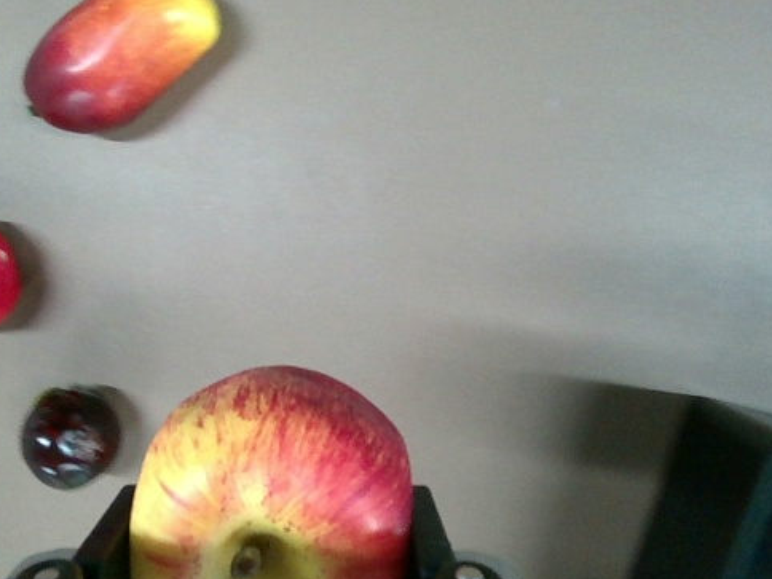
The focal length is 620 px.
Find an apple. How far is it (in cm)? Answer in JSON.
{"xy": [273, 496], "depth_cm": 12.6}
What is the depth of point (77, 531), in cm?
43.3
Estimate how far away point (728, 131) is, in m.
0.33
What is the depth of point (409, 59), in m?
0.36
